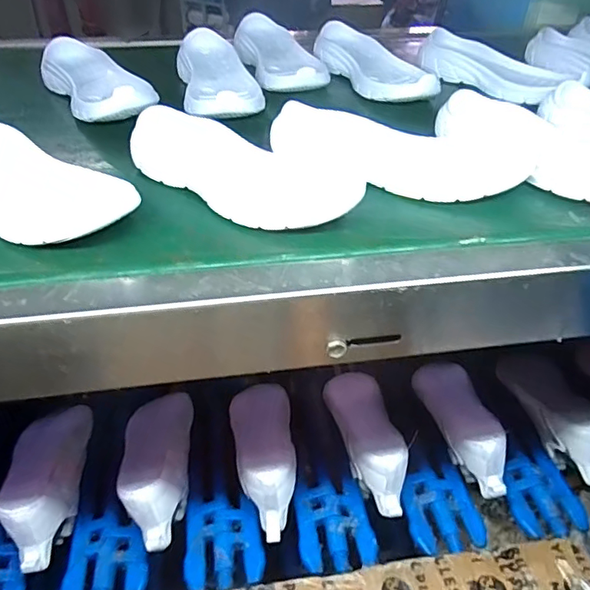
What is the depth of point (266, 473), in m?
0.662
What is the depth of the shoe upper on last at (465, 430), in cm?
72.7
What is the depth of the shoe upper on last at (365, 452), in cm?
71.2
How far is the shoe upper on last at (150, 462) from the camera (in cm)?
67.0
